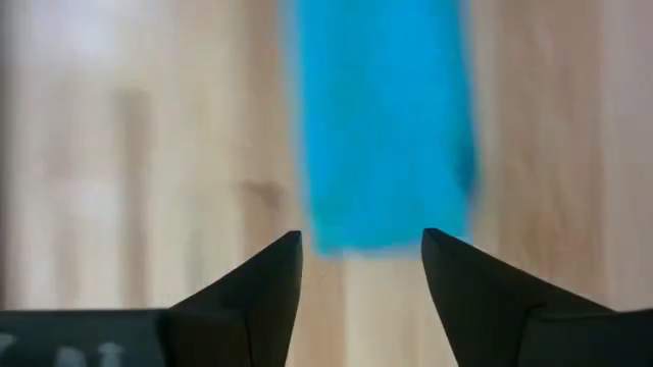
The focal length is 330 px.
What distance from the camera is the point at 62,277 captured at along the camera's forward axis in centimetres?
30.8

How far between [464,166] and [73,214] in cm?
32.9

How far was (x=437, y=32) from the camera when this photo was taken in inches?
6.83

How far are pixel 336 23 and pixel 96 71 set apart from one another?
0.713 ft

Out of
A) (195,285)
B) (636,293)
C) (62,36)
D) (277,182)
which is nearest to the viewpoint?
(636,293)

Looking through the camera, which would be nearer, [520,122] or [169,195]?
[520,122]

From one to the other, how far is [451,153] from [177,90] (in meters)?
0.198

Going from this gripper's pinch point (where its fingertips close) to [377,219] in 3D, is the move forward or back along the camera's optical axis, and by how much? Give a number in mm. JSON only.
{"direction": "forward", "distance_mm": 81}

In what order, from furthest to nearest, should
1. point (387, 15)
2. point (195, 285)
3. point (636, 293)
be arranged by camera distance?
1. point (195, 285)
2. point (387, 15)
3. point (636, 293)

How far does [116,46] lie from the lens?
0.266m

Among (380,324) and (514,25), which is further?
(380,324)

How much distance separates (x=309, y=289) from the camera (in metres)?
0.209

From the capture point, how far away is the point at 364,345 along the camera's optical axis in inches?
7.76

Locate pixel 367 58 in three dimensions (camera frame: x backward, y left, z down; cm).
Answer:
(-18.8, -2.2, -7.3)

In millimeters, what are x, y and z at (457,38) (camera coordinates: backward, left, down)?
(-170, -66, -77)

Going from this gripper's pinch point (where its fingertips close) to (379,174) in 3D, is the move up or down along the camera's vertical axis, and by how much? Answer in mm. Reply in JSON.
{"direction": "up", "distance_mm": 26}

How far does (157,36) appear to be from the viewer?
24.9 cm

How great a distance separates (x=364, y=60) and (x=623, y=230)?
0.151 metres

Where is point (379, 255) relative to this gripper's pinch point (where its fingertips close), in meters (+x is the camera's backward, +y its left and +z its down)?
(-0.081, -0.019, 0.020)

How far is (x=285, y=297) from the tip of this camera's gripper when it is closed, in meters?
0.038

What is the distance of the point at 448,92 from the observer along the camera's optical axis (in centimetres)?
17.3

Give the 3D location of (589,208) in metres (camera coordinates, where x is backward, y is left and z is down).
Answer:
(-0.152, -0.121, 0.010)

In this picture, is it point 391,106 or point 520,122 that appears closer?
point 520,122

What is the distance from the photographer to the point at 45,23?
29.9 centimetres

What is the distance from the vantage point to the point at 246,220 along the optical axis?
22.4cm

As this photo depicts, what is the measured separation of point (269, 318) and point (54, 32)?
0.368m

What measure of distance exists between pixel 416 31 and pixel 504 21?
4.2cm
